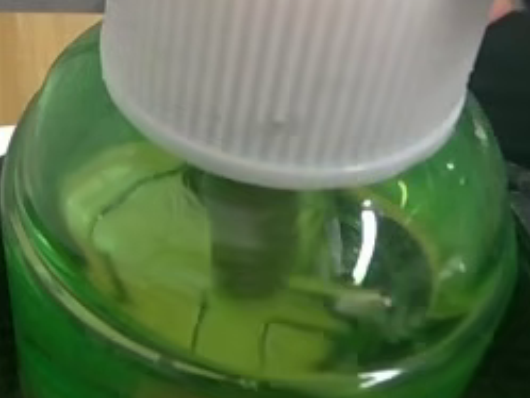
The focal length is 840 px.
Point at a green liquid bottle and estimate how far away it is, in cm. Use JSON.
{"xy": [245, 352], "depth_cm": 5.9}
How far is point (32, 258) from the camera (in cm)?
6.4
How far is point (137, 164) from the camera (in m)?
0.061
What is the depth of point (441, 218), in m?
0.062
